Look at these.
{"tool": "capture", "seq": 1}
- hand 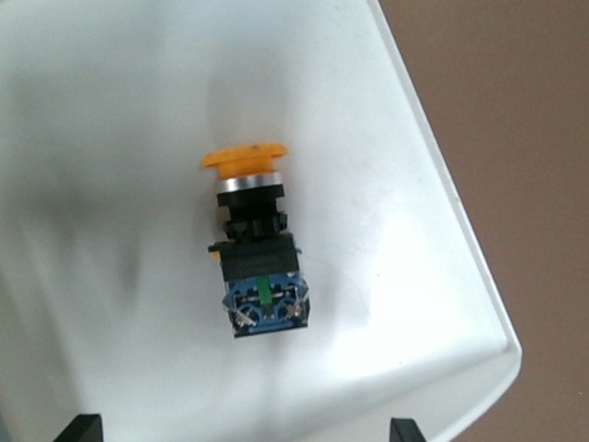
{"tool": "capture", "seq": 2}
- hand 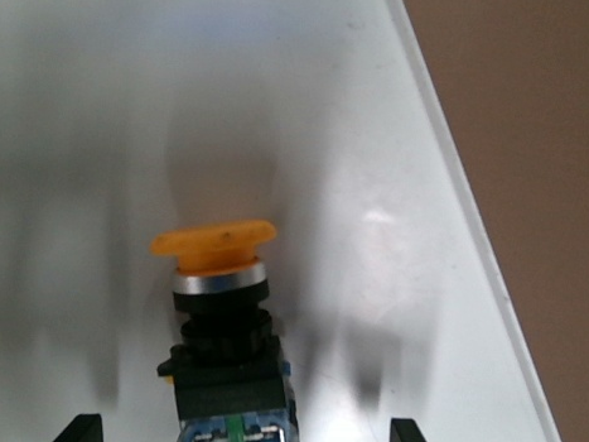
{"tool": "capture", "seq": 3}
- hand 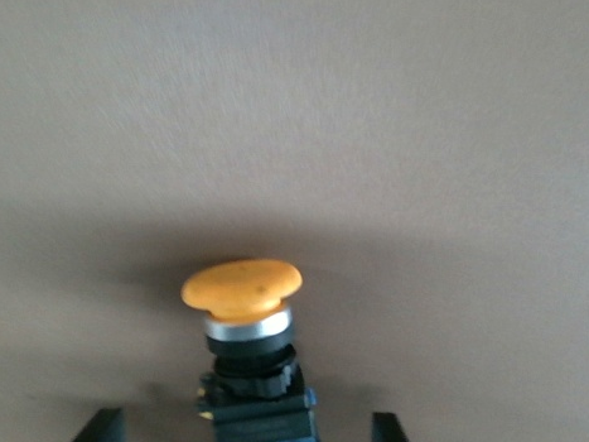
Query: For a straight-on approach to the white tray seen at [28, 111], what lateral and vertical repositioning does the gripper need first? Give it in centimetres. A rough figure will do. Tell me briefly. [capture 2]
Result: 8 cm left and 11 cm up, then it's aligned.
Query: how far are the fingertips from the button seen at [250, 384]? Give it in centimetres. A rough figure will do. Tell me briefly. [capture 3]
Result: Approximately 2 cm.
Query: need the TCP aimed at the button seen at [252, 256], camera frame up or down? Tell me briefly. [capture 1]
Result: Up, in the camera frame.
